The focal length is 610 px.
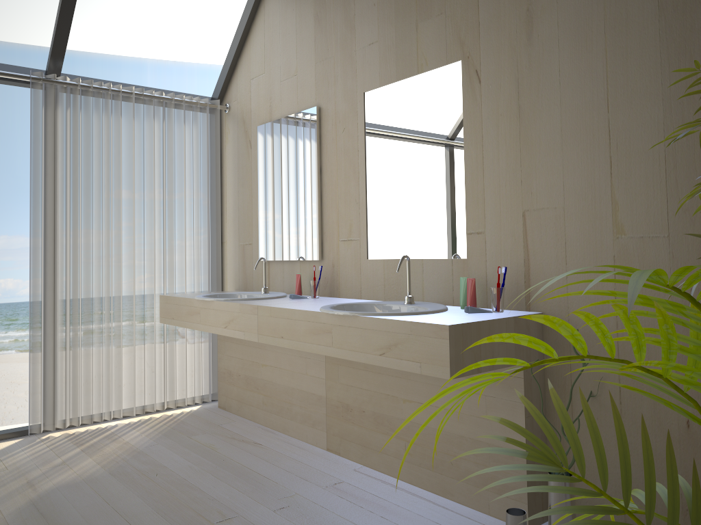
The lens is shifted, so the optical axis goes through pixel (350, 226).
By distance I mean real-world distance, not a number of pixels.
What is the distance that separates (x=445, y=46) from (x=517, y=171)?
2.30ft

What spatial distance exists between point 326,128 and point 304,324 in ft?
4.09

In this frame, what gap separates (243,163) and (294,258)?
912 millimetres

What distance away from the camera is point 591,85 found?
7.09 ft

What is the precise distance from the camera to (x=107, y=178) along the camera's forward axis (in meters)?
3.74

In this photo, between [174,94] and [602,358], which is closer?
[602,358]

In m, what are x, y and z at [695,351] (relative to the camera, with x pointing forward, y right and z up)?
(0.68, 0.39, -0.14)

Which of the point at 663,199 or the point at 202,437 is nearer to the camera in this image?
the point at 663,199

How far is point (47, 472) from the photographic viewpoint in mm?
2887

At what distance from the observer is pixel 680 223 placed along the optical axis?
1921mm

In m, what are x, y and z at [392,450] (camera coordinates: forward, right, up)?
(2.74, 0.19, -1.02)

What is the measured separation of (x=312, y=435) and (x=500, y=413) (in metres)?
1.27

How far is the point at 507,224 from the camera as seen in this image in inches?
95.7

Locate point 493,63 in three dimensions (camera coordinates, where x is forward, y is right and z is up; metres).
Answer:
(2.50, 0.59, 0.67)

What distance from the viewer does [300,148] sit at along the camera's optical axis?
11.6 feet

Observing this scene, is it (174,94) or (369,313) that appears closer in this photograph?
(369,313)

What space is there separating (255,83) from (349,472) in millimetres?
2477

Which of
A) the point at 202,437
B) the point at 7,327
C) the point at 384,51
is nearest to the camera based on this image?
the point at 384,51

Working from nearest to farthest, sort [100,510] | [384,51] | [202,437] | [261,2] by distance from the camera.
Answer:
1. [100,510]
2. [384,51]
3. [202,437]
4. [261,2]

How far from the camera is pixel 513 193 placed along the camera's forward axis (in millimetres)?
2413

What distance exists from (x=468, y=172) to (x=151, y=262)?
2252 millimetres

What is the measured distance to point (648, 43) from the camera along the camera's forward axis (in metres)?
2.01

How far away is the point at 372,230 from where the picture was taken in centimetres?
308
